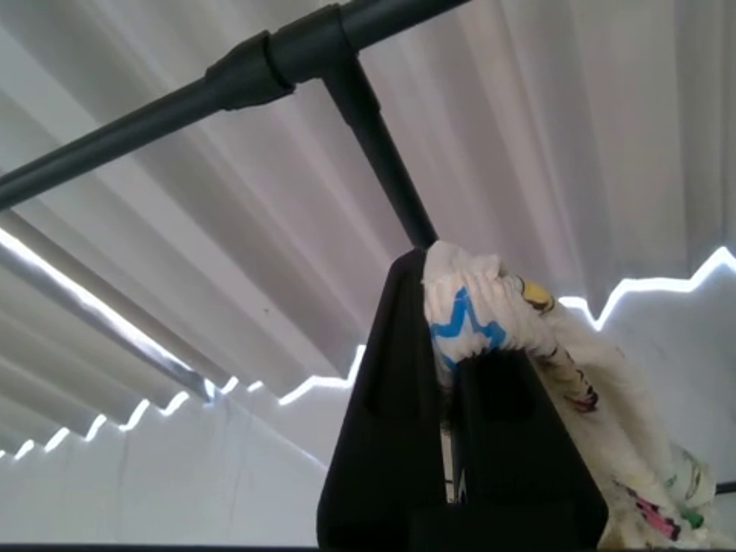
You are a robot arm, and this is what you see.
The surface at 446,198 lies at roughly 1.11 meters from the camera.
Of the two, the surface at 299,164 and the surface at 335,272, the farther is the surface at 335,272.
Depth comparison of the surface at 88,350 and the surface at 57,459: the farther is the surface at 57,459.
